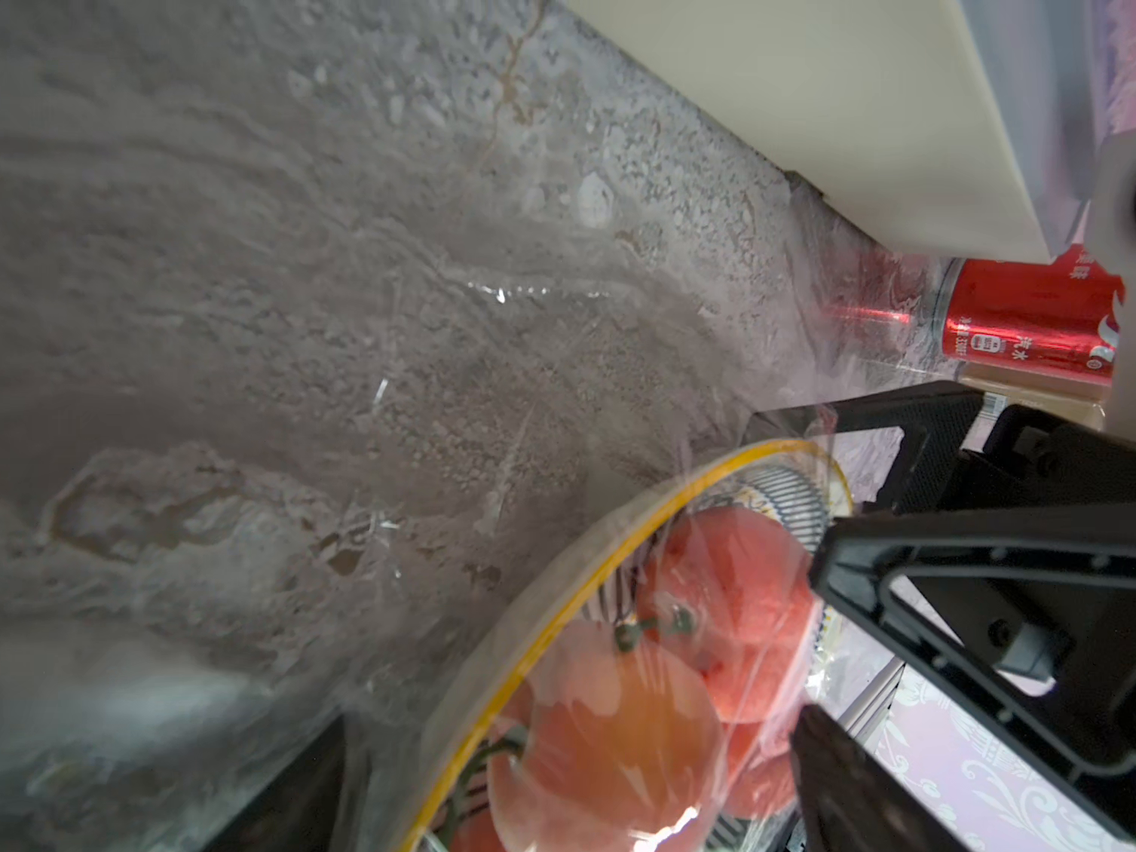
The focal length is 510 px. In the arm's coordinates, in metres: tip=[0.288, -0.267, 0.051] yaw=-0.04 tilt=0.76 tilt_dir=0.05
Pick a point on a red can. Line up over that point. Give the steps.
Red can: at (1018, 315)
Where the gripper would land: (584, 731)
Gap right in the image ~ 0.312 m
Gap up in the image ~ 0.033 m
Image right, in the arm's axes = (cos(yaw), sin(yaw)) = (cos(-0.04), sin(-0.04)) = (0.999, -0.040)
Image up, in the arm's axes = (-sin(yaw), cos(yaw)) = (0.040, 0.999)
Move = gap right * image right + gap up * image up = 0.312 * (0.999, -0.040) + 0.033 * (0.040, 0.999) = (0.313, 0.020) m
Target = tip + move = (0.288, -0.267) + (0.313, 0.020) = (0.601, -0.247) m
Distance to move = sqrt(0.313**2 + 0.020**2) = 0.314 m
Lined up before the move (within 0.02 m)? 0.314 >= 0.02, so no
